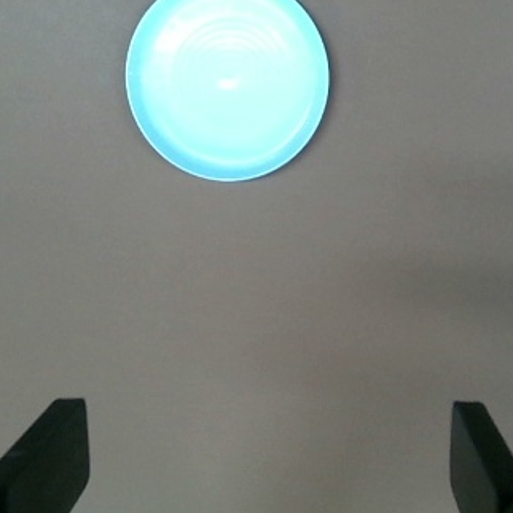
pixel of the blue plate	column 230, row 75
